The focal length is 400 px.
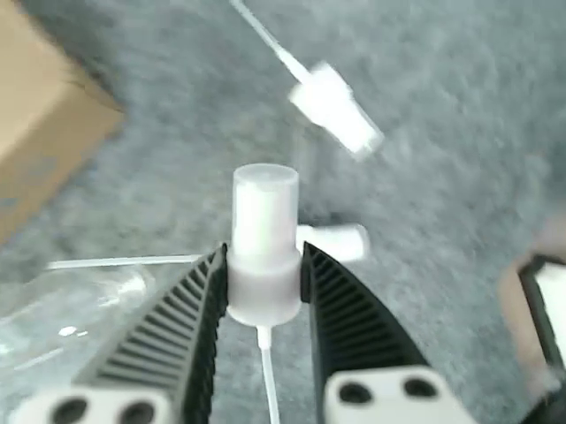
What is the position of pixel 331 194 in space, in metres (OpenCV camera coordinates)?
(0.023, -0.010, 0.187)

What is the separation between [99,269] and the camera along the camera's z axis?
19.7cm

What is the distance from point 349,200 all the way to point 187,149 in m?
0.081

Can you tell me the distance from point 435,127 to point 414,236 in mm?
51

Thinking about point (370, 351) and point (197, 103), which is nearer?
point (370, 351)

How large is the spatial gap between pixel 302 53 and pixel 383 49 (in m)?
0.036

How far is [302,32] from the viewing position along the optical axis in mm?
180

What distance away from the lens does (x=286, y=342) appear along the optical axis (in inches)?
7.63

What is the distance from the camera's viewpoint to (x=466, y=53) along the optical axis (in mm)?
178

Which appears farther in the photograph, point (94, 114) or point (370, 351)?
point (94, 114)

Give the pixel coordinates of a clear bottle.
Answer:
(71, 309)

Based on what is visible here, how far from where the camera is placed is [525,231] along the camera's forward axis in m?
0.185

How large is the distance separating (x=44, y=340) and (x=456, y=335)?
204 millimetres

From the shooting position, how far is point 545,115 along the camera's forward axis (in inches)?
7.07

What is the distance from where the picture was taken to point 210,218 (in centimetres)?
19.1

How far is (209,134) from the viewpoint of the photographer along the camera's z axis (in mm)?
188

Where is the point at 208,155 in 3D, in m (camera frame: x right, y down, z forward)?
(-0.035, -0.028, 0.189)
